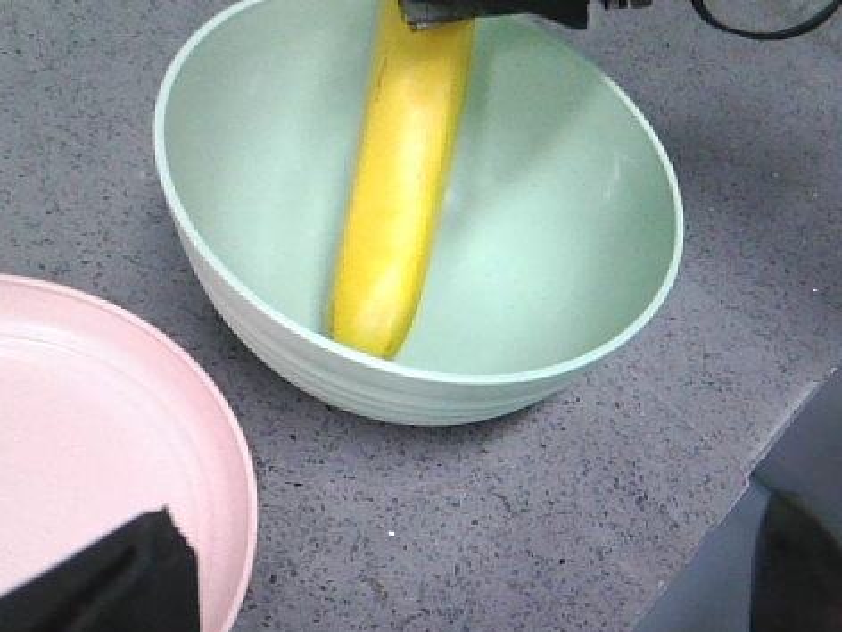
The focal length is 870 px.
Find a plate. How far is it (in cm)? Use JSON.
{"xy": [74, 420], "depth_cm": 32.5}
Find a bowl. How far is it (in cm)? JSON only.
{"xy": [557, 250], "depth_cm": 39.7}
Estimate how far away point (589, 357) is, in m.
0.29
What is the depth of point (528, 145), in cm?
40.2
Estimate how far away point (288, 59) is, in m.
0.36
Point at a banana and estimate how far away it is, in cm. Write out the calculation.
Pixel: (418, 84)
Endpoints: (355, 173), (443, 187)
Span in pixels = sqrt((443 - 355)**2 + (187 - 173)**2) = 89 px
Real span ~ 3.7 cm
Distance from the camera = focal length * real span / span in pixels = 870 * 3.7 / 89 = 36.2 cm
